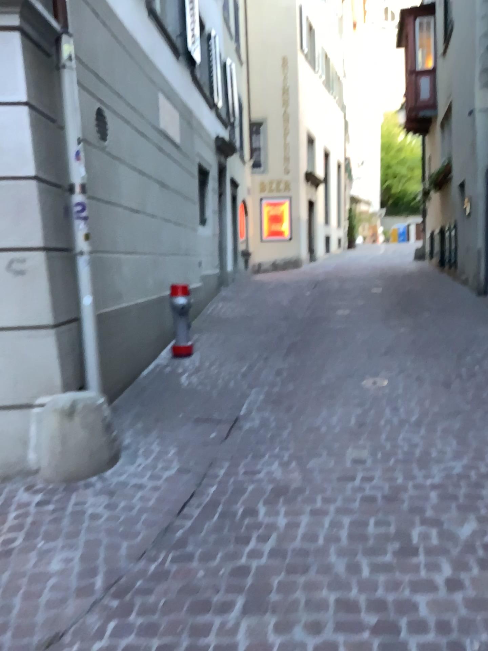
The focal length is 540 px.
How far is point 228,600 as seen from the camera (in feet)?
6.64

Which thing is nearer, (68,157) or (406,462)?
(406,462)

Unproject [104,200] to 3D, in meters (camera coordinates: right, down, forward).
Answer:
(-1.09, -0.93, 4.30)

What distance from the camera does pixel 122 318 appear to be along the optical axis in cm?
455

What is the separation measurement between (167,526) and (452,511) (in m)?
1.31

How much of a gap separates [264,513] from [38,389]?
63.1 inches

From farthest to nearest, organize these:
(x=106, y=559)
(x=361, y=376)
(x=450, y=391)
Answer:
(x=361, y=376)
(x=450, y=391)
(x=106, y=559)

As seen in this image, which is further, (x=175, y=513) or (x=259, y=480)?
(x=259, y=480)

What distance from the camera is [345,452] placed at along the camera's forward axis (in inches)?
127

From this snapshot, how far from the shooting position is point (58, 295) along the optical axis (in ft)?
10.9

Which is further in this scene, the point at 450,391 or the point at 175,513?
the point at 450,391

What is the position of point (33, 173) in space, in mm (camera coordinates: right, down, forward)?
(-1263, -874, 3277)

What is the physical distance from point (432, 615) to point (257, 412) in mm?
2206

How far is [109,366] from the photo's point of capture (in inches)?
168

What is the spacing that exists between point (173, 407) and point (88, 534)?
1663mm

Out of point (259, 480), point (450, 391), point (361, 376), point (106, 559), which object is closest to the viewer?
point (106, 559)

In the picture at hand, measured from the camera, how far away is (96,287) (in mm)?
3883

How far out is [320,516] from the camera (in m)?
2.56

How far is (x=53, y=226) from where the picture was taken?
3.34 m

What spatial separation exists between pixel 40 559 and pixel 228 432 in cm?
153

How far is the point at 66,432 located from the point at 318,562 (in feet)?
5.26

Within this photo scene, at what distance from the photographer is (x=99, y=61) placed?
4.32 meters

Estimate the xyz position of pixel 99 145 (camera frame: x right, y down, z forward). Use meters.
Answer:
(-1.12, -1.35, 4.25)
